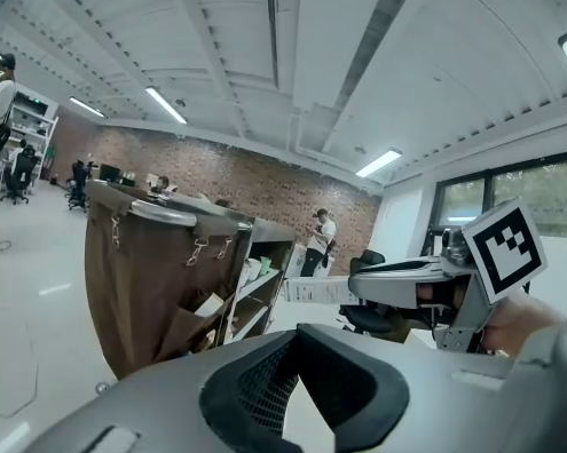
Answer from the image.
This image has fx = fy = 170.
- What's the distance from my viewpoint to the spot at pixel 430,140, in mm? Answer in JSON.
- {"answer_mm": 1832}
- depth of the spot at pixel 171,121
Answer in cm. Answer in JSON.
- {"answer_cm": 345.8}
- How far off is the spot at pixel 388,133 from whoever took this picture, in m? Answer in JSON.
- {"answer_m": 2.106}
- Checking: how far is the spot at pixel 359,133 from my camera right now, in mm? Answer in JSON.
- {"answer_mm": 2381}
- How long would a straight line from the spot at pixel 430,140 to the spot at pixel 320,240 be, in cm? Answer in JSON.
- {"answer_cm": 227.4}
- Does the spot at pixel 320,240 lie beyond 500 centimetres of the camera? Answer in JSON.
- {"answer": false}
